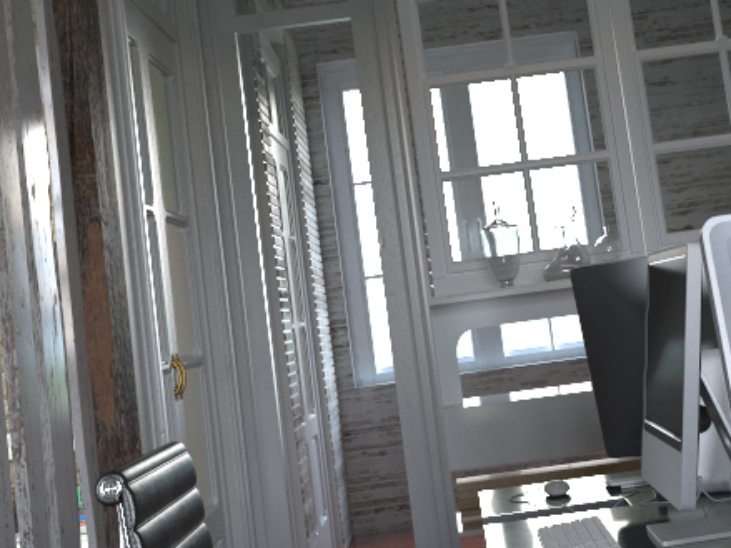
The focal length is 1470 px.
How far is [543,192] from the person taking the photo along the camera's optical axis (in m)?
5.03

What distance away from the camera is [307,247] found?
7.79 meters

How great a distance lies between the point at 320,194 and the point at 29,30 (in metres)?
5.64

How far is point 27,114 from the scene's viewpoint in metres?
2.81

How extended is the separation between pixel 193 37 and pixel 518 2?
1.17 metres

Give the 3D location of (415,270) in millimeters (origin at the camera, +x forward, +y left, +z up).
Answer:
(4673, -159, 12)

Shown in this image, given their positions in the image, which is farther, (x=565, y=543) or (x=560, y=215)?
(x=560, y=215)

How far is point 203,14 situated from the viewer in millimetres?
4726

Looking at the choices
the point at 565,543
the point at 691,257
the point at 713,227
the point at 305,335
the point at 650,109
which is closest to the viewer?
the point at 713,227

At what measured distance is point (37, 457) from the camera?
2.65 meters

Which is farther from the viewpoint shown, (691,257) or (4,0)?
(4,0)

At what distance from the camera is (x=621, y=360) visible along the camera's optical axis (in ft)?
10.2

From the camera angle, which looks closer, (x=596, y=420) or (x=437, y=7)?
(x=596, y=420)

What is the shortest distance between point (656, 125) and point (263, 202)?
1879 mm

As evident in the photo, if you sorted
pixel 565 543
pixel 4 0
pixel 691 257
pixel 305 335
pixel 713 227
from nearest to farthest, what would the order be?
1. pixel 713 227
2. pixel 691 257
3. pixel 565 543
4. pixel 4 0
5. pixel 305 335

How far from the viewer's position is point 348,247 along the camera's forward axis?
861cm

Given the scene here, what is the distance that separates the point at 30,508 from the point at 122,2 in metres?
1.36

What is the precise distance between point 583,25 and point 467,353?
3.78m

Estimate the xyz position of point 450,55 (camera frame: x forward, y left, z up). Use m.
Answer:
(5.06, -0.29, 0.75)

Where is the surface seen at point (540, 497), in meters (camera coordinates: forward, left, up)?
(3.28, -0.38, -0.48)

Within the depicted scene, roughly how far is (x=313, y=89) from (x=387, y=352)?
1576mm

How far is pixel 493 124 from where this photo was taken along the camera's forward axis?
5045mm

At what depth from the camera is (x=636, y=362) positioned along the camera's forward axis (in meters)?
3.10
